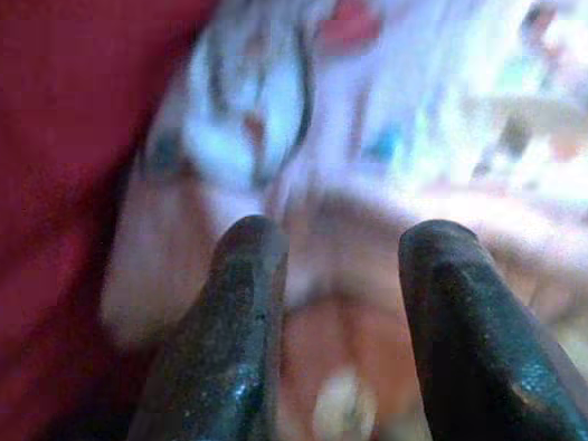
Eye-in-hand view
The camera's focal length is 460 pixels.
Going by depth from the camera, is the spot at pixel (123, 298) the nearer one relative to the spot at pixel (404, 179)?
No
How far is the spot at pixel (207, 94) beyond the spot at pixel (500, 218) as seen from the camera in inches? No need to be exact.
About 4 inches
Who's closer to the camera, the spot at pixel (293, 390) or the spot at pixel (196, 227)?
The spot at pixel (293, 390)
